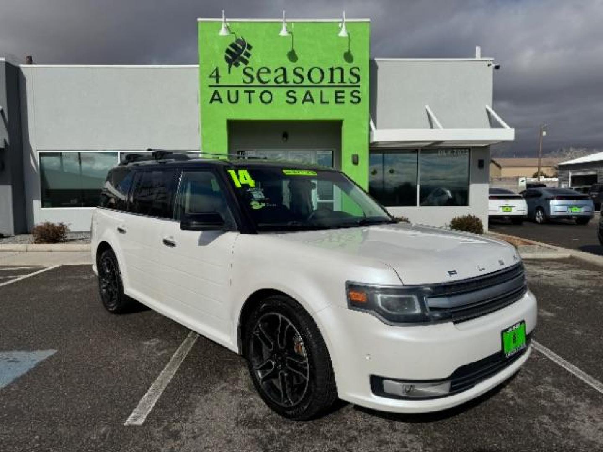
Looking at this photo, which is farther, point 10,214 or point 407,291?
point 10,214

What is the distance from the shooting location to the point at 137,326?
15.5ft

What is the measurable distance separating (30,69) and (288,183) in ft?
41.6

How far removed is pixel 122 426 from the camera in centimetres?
278

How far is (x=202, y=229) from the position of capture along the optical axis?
10.1 ft

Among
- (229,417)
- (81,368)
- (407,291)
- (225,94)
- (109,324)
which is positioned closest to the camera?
(407,291)

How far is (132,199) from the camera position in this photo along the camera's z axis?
15.2ft

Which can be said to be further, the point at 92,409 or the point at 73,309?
the point at 73,309

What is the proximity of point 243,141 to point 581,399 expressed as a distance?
11654 millimetres

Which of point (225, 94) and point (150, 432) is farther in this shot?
point (225, 94)

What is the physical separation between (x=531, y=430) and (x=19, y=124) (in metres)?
14.8

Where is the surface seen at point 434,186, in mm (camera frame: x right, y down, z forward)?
(4273, -1262, 13453)

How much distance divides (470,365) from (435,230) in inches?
57.4

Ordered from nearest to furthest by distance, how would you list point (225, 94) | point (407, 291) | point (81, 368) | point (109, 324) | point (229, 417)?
point (407, 291)
point (229, 417)
point (81, 368)
point (109, 324)
point (225, 94)

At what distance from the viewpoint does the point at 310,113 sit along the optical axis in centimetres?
1218

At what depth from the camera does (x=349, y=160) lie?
12.2 metres

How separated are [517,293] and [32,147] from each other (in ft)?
46.4

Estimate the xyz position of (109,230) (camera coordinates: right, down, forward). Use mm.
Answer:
(-2288, 52, 4961)

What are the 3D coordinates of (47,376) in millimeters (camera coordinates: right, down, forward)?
(-2133, 1264, 3504)

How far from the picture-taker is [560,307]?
5.41 metres

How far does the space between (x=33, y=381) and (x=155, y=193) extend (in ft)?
6.36

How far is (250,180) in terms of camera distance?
3.54m

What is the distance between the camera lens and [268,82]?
39.4 feet
